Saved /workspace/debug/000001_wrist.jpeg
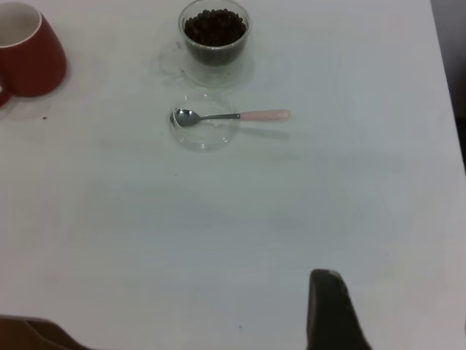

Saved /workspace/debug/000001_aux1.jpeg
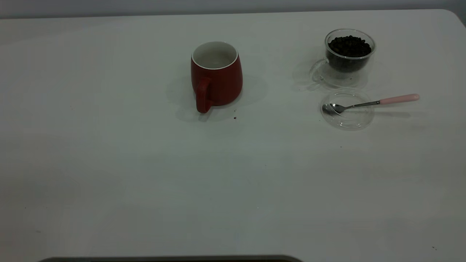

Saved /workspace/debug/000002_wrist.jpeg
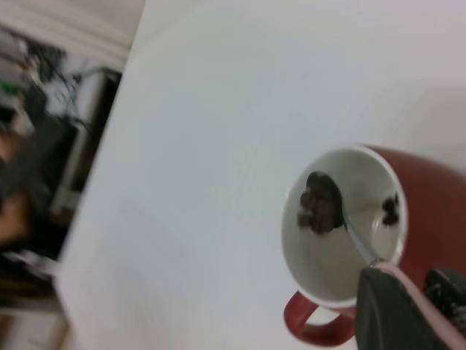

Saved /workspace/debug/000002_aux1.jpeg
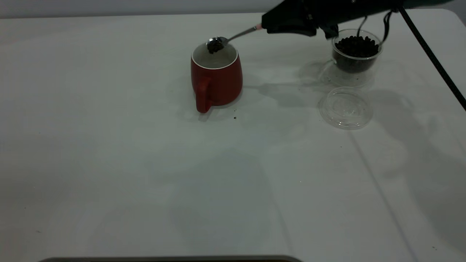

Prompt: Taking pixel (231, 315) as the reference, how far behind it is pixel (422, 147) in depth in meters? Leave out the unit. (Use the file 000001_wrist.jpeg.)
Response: 0.10

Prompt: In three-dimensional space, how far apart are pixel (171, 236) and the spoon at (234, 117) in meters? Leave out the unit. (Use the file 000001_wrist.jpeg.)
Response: 0.17

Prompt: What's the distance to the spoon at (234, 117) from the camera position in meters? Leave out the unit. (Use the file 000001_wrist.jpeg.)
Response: 0.57

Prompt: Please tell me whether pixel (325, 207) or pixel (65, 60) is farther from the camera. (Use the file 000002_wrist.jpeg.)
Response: pixel (65, 60)

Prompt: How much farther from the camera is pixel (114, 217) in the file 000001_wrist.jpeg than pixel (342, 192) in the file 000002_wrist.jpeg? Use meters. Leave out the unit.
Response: 0.25

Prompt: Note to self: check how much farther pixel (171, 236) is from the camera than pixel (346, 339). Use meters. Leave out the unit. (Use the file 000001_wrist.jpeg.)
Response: 0.40

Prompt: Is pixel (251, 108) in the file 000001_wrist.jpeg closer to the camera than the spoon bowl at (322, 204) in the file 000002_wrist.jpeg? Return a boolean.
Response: False

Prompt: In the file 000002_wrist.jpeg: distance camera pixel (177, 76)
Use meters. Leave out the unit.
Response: 0.61

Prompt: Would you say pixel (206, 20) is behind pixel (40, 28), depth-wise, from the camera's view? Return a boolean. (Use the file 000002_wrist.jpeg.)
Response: False

